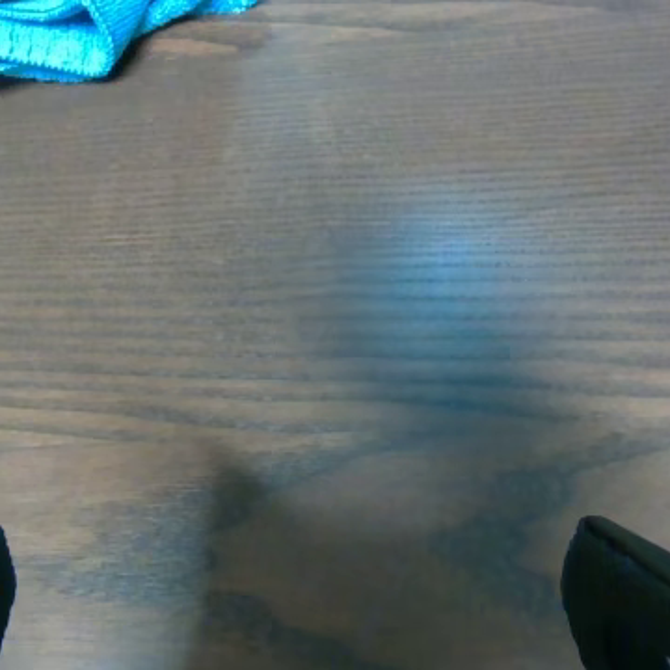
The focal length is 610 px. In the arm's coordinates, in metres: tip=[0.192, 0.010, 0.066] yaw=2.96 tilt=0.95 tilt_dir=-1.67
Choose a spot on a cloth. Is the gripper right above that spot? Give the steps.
Cloth: pixel (51, 40)
Going straight down, the gripper lands at: (301, 596)
Error right in the picture: about -0.104 m
Error up in the picture: about 0.215 m
Picture right, in the arm's axes = (cos(yaw), sin(yaw)) = (cos(2.96), sin(2.96)) = (-0.984, 0.181)
Picture up, in the arm's axes = (-sin(yaw), cos(yaw)) = (-0.181, -0.984)
Move = error right * picture right + error up * picture up = -0.104 * (-0.984, 0.181) + 0.215 * (-0.181, -0.984) = (0.063, -0.230) m
New position = tip + move = (0.192, 0.010) + (0.063, -0.230) = (0.255, -0.220) m
Length of the move = sqrt(0.063^2 + (-0.230)^2) = 0.238 m
Lined up (within 0.02 m)? 0.238 >= 0.02, so no
